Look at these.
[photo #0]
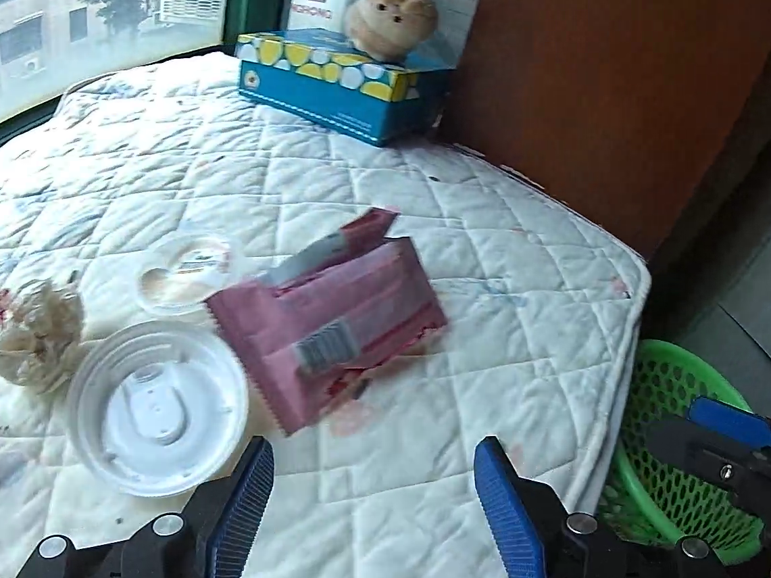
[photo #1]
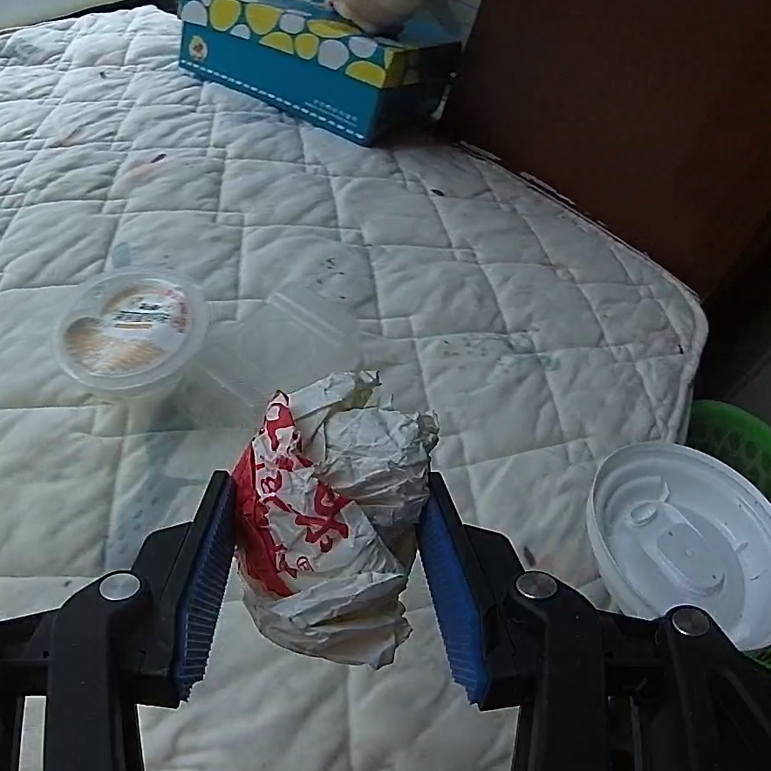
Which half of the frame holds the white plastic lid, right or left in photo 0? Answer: Left.
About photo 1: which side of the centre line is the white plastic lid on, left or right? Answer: Left.
